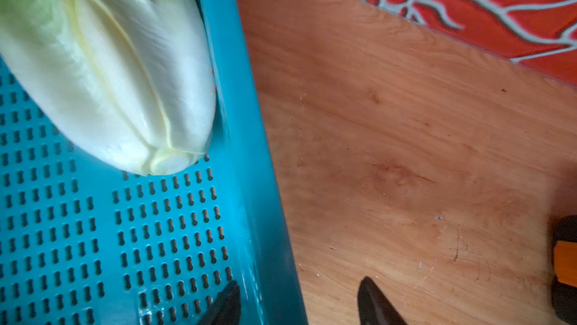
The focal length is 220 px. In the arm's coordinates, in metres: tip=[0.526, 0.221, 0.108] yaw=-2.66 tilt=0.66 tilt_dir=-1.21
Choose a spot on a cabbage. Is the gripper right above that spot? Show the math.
Cabbage: at (105, 53)
Where the gripper would land: (302, 290)
Offset right in the image ≈ -0.093 m
Offset up in the image ≈ 0.098 m
Image right, in the arm's axes = (cos(yaw), sin(yaw)) = (cos(-2.66), sin(-2.66)) = (-0.886, -0.463)
Image up, in the arm's axes = (-sin(yaw), cos(yaw)) = (0.463, -0.886)
Move = offset right * image right + offset up * image up = -0.093 * (-0.886, -0.463) + 0.098 * (0.463, -0.886) = (0.128, -0.044) m
Target = tip + move = (0.526, 0.221) + (0.128, -0.044) = (0.654, 0.177) m
Length of the move = sqrt(0.128^2 + (-0.044)^2) = 0.135 m
Lined up (within 0.02 m)? 0.135 >= 0.02, so no
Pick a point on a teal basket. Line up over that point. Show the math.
Teal basket: at (122, 250)
Where the gripper would land: (302, 290)
Offset right in the image ≈ -0.129 m
Offset up in the image ≈ 0.003 m
Image right, in the arm's axes = (cos(yaw), sin(yaw)) = (cos(-2.66), sin(-2.66)) = (-0.886, -0.463)
Image up, in the arm's axes = (-sin(yaw), cos(yaw)) = (0.463, -0.886)
Move = offset right * image right + offset up * image up = -0.129 * (-0.886, -0.463) + 0.003 * (0.463, -0.886) = (0.116, 0.057) m
Target = tip + move = (0.526, 0.221) + (0.116, 0.057) = (0.642, 0.278) m
Length of the move = sqrt(0.116^2 + 0.057^2) = 0.129 m
Lined up before the move (within 0.02 m)? 0.129 >= 0.02, so no
